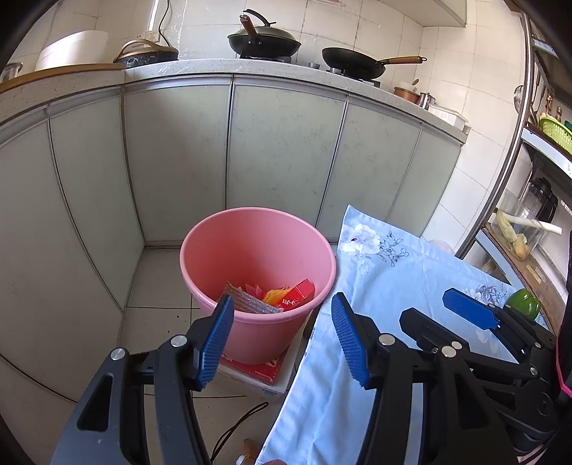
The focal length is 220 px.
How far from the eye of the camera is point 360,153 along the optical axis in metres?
0.793

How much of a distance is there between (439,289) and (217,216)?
16.20 inches

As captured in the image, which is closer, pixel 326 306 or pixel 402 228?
pixel 326 306

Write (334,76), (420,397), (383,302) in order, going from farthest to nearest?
(334,76)
(383,302)
(420,397)

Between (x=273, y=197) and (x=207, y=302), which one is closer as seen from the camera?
(x=207, y=302)

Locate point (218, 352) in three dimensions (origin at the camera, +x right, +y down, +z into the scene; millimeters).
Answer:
(-28, 47, 83)

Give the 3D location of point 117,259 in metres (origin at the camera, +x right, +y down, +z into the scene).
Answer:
(-0.553, 0.055, 0.579)

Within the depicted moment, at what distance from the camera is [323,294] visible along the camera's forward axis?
0.873 feet

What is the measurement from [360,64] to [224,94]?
62.1 centimetres

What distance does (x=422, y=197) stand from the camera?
102.0 centimetres

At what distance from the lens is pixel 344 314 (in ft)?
0.321

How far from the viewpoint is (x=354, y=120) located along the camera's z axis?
696mm

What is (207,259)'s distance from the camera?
0.354m

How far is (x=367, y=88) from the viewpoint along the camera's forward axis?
0.601 m

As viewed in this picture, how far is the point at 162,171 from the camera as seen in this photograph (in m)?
0.674

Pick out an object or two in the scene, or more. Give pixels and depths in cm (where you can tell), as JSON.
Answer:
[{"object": "clear crinkled bag", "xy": [247, 304]}, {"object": "cloth-covered table", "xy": [386, 286], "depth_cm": 31.1}, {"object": "metal rack", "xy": [547, 150]}, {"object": "green pepper", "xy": [522, 304]}, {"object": "black cord", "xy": [235, 424]}, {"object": "red-and-white box", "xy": [257, 372], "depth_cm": 38.2}]

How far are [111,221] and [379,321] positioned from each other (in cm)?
74.3

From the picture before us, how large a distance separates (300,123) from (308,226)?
1.598 feet
